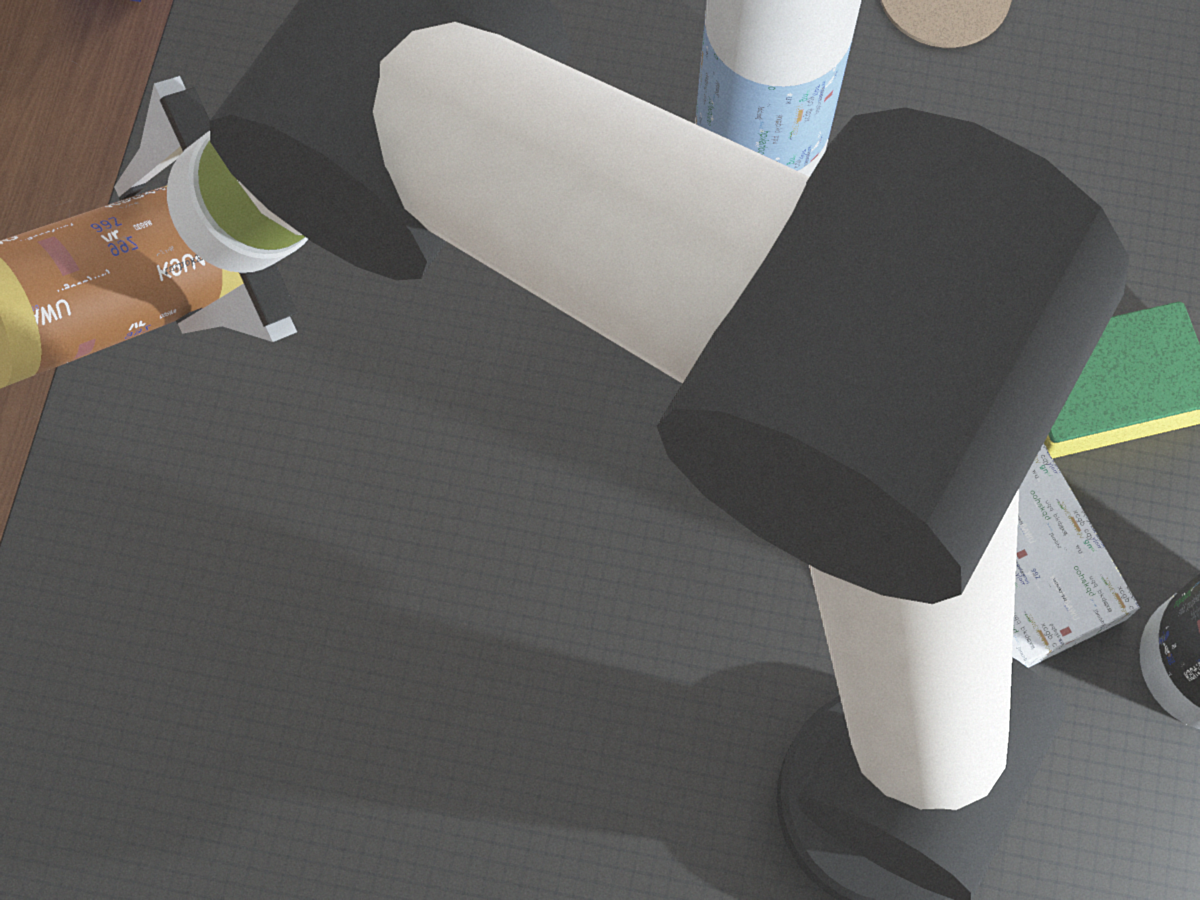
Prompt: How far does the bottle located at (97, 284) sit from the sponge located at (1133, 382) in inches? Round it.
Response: ~25 in

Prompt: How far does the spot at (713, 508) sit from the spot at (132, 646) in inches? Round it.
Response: ~14 in

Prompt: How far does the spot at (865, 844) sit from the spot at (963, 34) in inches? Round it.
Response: ~23 in

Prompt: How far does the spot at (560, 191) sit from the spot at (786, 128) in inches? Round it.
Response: ~22 in

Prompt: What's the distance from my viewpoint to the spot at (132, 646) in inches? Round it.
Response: ~43 in

